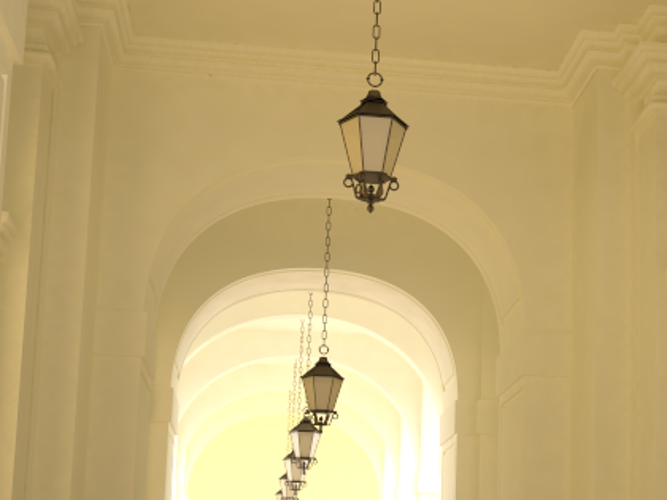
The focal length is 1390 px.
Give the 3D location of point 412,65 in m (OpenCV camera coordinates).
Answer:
(0.78, -1.77, 13.73)

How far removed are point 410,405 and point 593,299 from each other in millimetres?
14501

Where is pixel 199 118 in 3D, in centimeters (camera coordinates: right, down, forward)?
(-125, -123, 1366)

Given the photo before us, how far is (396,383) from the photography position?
88.1 feet

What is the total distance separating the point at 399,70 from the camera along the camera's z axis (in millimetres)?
13752

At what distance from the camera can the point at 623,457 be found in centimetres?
1205

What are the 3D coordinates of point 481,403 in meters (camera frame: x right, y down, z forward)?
(1.88, 1.95, 17.54)

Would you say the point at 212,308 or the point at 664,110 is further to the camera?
the point at 212,308

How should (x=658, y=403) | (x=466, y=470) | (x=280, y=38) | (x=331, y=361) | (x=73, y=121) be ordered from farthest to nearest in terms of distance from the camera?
(x=331, y=361) > (x=466, y=470) > (x=280, y=38) > (x=73, y=121) > (x=658, y=403)

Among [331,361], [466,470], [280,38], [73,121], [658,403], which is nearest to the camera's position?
[658,403]

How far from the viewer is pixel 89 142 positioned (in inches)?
492

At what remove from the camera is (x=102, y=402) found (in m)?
12.9

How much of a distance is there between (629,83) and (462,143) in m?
1.87

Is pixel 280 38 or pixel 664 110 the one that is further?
pixel 280 38

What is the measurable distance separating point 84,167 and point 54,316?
133 cm

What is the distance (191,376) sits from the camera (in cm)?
2666

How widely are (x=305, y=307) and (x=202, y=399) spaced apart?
7.92 metres

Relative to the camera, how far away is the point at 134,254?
13.3 m

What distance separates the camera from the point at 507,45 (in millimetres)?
13269

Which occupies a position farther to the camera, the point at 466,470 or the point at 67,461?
the point at 466,470

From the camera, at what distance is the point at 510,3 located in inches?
488

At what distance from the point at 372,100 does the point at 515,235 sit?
4010 mm

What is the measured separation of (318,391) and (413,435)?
11117mm
